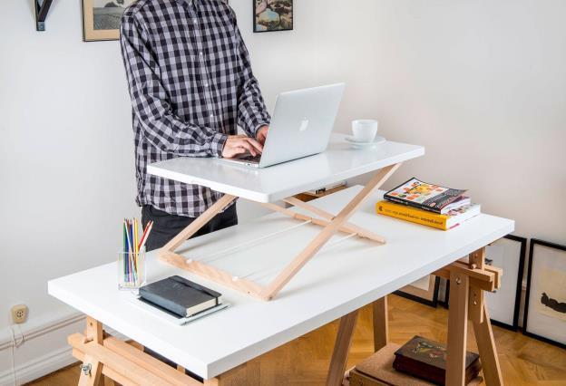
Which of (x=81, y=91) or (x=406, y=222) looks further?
(x=81, y=91)

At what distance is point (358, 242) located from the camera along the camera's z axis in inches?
92.2

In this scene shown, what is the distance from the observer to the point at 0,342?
9.87 feet

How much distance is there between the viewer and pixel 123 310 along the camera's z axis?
6.01 feet

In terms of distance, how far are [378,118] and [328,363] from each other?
4.85ft

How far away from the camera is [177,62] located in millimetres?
2469

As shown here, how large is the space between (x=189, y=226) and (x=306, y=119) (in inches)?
19.7

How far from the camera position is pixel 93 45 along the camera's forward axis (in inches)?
122

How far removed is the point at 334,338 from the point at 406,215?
3.98ft

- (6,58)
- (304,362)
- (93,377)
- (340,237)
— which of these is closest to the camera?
(93,377)

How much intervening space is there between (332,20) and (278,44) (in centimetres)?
36

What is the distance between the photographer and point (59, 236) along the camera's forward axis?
315 centimetres

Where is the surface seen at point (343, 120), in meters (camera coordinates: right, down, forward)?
(0.36, -0.43, 4.27)

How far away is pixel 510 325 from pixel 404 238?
1577mm

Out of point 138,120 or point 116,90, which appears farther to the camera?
point 116,90

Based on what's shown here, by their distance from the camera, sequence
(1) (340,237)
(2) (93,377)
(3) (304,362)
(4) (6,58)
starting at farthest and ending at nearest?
(3) (304,362) → (4) (6,58) → (1) (340,237) → (2) (93,377)

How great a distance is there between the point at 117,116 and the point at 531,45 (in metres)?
1.97

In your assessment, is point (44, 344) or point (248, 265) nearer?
point (248, 265)

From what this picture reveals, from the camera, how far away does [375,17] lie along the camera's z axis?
3.99 m

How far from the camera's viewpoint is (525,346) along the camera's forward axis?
350 centimetres

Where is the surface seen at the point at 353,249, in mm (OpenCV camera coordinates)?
(223, 180, 2275)

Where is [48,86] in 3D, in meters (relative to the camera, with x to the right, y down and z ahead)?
(-0.97, -0.44, 2.98)

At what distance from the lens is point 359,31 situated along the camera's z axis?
4074mm
